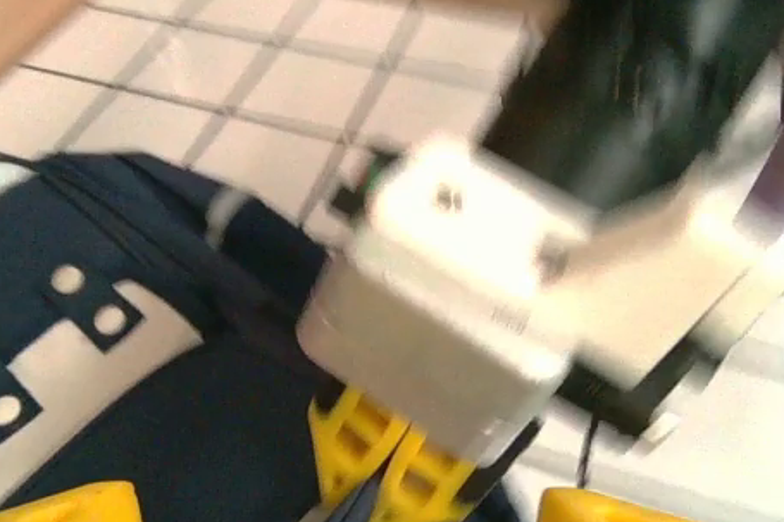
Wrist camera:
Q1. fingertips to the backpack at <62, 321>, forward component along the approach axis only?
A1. ~21 centimeters

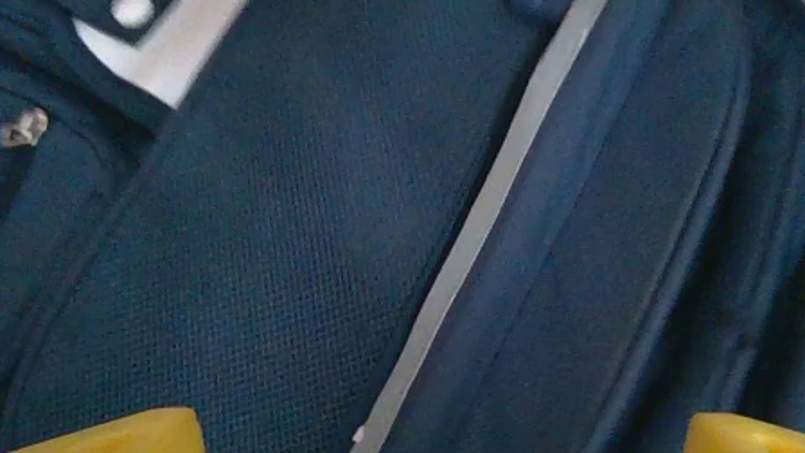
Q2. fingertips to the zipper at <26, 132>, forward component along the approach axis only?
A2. ~15 centimeters

